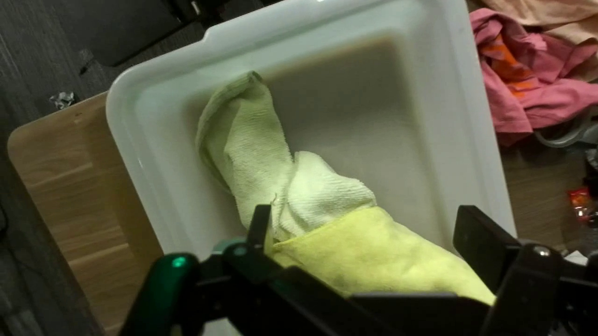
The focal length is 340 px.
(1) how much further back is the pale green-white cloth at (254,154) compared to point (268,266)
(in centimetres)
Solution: 21.8 centimeters
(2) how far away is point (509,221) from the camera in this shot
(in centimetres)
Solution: 25.6 centimeters
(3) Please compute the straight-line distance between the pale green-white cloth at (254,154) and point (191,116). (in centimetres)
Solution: 7.6 centimeters
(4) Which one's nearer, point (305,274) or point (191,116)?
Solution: point (305,274)
